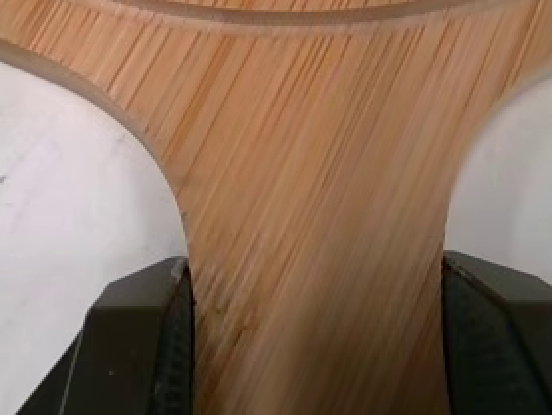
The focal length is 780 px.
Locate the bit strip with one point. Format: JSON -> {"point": null}
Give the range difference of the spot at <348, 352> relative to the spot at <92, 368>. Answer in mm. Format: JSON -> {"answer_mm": 22}
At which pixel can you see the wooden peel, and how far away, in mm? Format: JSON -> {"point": [312, 84], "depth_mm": 101}
